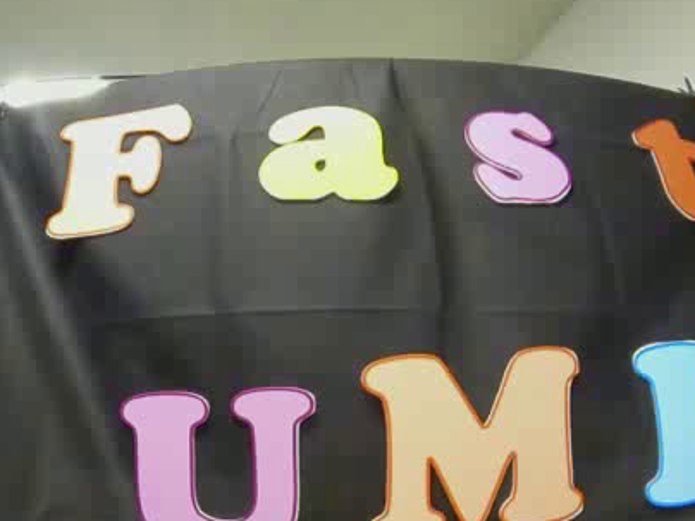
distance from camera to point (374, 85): 44 inches
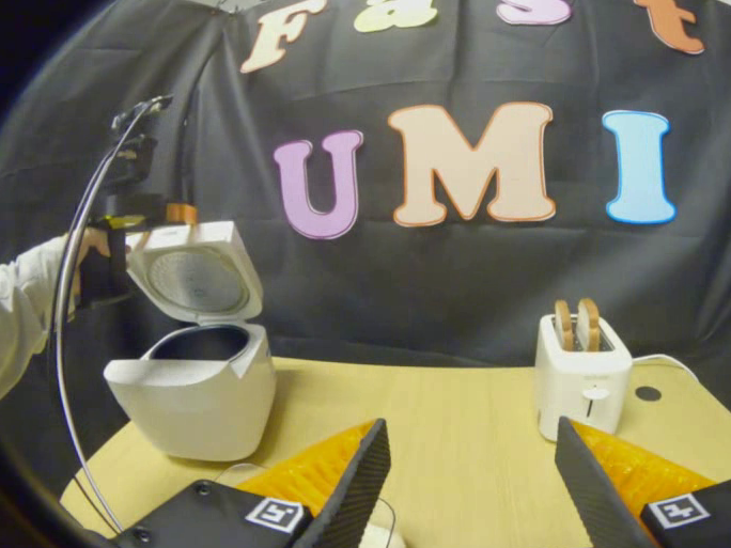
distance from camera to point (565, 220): 25 inches
